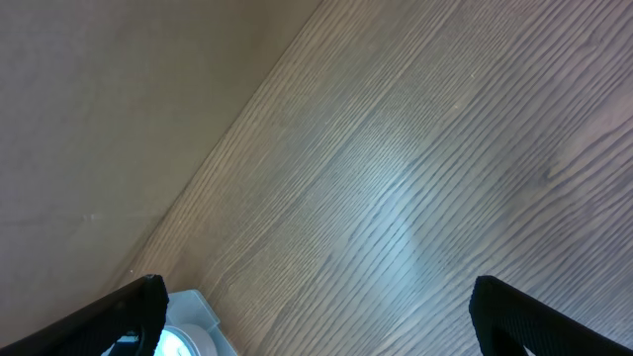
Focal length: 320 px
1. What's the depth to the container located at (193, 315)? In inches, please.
The depth is 19.4 inches.
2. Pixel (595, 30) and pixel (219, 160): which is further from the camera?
The farther one is pixel (219, 160).
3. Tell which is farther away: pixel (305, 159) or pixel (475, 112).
Looks like pixel (305, 159).
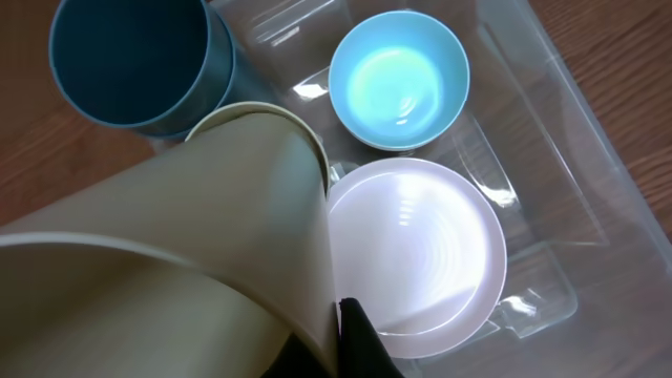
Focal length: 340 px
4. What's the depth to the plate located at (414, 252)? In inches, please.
The depth is 13.1 inches.
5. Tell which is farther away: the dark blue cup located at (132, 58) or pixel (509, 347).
Looks like pixel (509, 347).
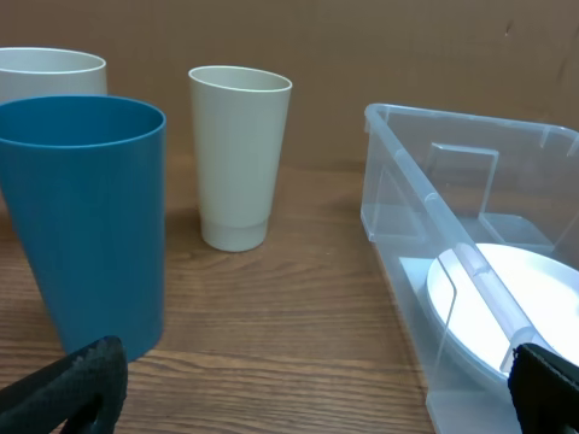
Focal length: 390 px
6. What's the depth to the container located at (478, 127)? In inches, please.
The depth is 18.1 inches.
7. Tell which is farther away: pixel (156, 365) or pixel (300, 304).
Looks like pixel (300, 304).
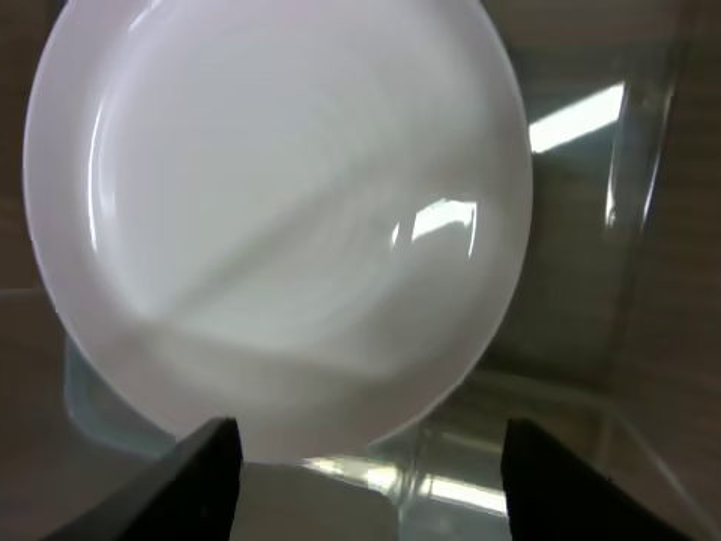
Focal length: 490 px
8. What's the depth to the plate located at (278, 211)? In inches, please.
The depth is 7.6 inches.
